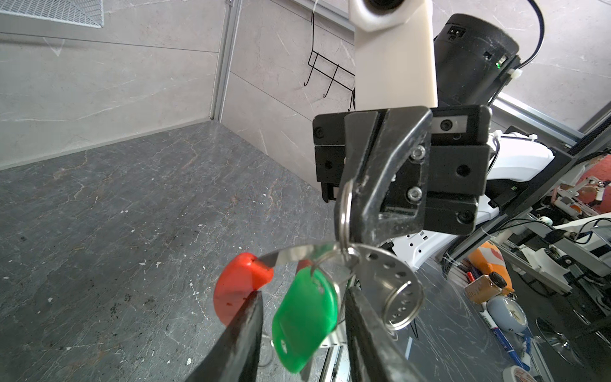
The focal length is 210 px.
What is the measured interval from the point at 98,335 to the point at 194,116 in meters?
0.677

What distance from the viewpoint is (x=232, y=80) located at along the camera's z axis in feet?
2.719

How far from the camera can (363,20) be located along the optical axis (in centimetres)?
10.9

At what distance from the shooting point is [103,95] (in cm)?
52.6

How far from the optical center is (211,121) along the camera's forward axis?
85.1cm

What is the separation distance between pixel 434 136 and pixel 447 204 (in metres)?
0.039

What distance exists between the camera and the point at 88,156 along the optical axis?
20.17 inches

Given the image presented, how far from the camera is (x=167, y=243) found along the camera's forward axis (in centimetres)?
43.7

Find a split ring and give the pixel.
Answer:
(344,212)

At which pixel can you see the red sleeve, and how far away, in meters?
(238,293), 0.091 meters

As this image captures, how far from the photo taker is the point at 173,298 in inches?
14.73

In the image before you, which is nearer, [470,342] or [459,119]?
[459,119]

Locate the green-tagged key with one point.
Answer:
(305,321)

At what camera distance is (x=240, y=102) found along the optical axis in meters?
0.854

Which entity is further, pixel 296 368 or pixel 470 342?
pixel 470 342

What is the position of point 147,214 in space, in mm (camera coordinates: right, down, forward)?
(-344, 69, 465)

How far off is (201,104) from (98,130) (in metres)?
0.333

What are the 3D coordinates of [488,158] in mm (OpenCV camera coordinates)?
(100, -11, 116)

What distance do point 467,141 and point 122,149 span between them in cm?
73.2

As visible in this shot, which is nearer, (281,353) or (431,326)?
(281,353)
